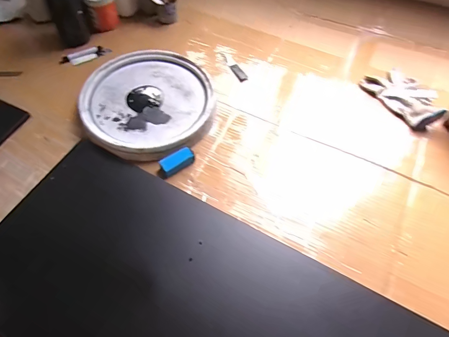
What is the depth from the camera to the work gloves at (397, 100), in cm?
69.3
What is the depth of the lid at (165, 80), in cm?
69.3
